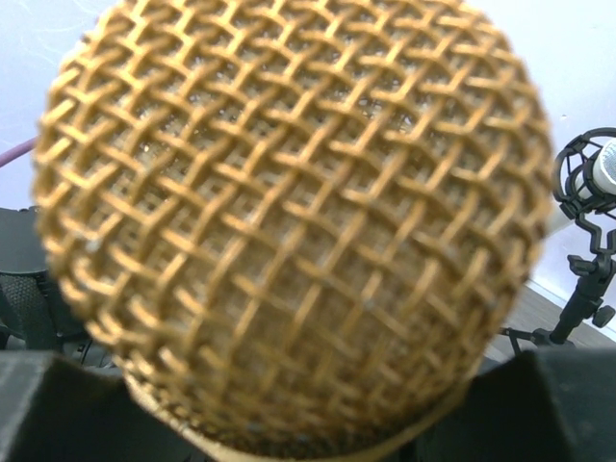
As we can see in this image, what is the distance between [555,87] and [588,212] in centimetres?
22.7

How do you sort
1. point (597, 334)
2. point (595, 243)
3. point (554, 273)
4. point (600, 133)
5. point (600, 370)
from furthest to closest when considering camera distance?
point (554, 273), point (597, 334), point (600, 133), point (595, 243), point (600, 370)

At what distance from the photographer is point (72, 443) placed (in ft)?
0.13

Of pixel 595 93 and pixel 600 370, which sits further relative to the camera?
pixel 595 93

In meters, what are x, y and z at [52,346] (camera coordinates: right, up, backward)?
(-0.140, -0.064, -0.229)

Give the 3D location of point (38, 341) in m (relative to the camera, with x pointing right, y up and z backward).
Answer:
(-0.144, -0.059, -0.223)

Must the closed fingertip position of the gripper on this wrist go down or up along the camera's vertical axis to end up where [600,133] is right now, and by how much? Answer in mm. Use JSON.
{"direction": "up", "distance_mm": 112}

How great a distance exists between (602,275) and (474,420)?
38.6cm

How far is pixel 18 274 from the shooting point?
197 millimetres

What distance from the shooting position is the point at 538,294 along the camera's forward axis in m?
0.59

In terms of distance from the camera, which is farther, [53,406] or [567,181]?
[567,181]

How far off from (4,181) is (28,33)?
0.720 ft

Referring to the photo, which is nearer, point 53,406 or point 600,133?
point 53,406

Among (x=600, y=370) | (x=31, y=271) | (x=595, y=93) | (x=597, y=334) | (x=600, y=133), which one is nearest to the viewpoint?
(x=600, y=370)

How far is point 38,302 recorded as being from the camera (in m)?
0.21

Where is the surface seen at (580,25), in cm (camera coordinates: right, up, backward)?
(31.6, 23.8, -47.2)

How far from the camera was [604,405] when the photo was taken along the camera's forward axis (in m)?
0.03

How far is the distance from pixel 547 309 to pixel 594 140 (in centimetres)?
25.6

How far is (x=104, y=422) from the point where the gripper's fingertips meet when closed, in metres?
0.10

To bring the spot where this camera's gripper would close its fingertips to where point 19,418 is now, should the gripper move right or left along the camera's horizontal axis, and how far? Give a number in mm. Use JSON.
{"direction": "left", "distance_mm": 24}

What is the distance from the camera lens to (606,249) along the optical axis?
35.4 centimetres

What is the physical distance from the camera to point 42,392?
0.120 ft

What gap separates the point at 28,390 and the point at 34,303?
208mm

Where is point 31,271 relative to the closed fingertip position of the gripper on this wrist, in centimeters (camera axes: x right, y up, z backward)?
(-13.1, 0.1, -4.8)

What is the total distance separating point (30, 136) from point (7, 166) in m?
0.06

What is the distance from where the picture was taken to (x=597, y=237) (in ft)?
1.18

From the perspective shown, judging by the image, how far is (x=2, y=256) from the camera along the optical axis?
0.663ft
